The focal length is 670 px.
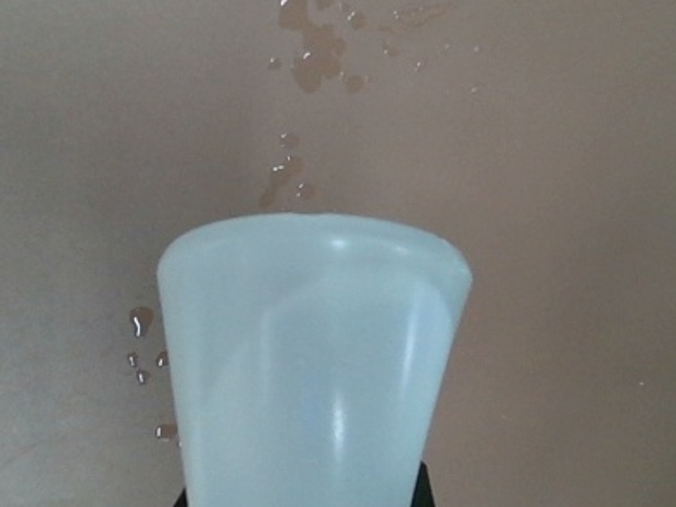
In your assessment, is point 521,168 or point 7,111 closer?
point 7,111

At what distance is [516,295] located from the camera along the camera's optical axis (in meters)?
0.48

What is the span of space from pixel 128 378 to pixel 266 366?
0.31 meters

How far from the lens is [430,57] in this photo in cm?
38.7

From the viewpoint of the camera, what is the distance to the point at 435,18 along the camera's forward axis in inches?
14.89

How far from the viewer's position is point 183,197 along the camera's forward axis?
37.4 cm

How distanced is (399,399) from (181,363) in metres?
0.04

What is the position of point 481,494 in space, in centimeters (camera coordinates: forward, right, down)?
(56.1, 12.2, 20.3)

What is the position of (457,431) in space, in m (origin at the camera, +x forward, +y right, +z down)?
(0.520, 0.094, 0.140)

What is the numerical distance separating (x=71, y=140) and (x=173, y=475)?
0.23 m

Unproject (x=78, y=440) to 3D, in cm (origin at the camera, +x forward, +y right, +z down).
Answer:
(41.4, -16.0, 11.5)

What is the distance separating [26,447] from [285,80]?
0.27m

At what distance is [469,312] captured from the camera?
47.5 cm

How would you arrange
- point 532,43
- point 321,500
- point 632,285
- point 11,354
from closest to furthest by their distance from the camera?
point 321,500
point 11,354
point 532,43
point 632,285

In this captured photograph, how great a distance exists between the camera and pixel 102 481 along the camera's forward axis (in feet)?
1.42

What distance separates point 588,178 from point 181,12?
0.29 metres

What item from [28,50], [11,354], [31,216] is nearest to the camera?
[28,50]

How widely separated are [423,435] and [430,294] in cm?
2.9

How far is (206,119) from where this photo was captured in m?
0.36

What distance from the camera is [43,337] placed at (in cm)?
38.0

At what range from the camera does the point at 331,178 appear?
398 millimetres

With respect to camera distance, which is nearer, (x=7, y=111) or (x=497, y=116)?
(x=7, y=111)
